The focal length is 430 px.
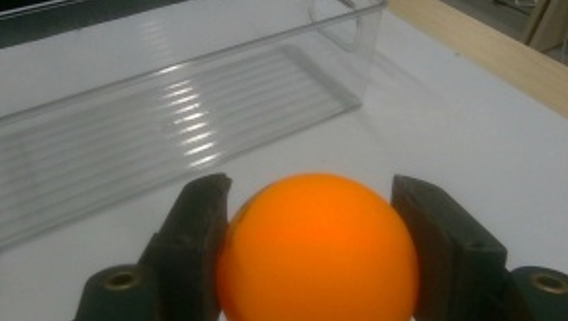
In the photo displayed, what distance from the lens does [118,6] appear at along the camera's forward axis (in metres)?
0.26

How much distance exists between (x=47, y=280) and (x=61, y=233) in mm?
27

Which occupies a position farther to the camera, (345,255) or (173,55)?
(173,55)

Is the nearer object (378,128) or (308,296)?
(308,296)

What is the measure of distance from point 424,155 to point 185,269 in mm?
224

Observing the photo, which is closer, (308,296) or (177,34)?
(308,296)

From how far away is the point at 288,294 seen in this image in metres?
0.07

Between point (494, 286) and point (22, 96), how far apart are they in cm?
27.8

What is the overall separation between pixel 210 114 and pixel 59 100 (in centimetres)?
7.7

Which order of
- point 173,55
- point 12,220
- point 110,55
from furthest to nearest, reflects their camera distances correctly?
point 173,55 > point 110,55 > point 12,220

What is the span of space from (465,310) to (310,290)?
0.03 m

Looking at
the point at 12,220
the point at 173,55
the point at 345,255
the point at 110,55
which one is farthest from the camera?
the point at 173,55

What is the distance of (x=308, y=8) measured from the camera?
313 mm

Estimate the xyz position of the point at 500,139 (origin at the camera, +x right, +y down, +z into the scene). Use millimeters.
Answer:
(139, -13, 278)

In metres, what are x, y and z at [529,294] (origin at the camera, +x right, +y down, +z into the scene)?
(0.036, 0.020, 0.062)

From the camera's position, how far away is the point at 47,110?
0.571ft

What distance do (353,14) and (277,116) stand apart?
72 millimetres

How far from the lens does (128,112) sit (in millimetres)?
201

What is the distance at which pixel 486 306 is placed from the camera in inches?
2.75

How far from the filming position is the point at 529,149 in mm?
272

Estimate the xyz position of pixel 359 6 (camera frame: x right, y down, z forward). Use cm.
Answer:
(4.6, -9.4, 26.7)

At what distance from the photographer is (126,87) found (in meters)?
0.19

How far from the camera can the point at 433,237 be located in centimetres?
7.6
